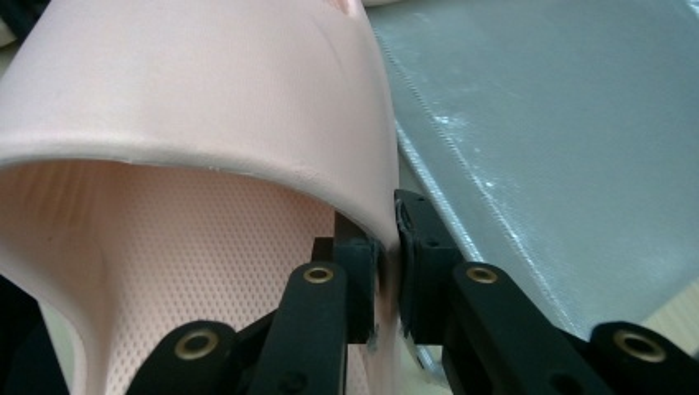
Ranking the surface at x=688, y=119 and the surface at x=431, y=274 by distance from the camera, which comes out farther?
surface at x=688, y=119
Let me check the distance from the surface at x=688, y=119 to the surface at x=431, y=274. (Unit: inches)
14.3
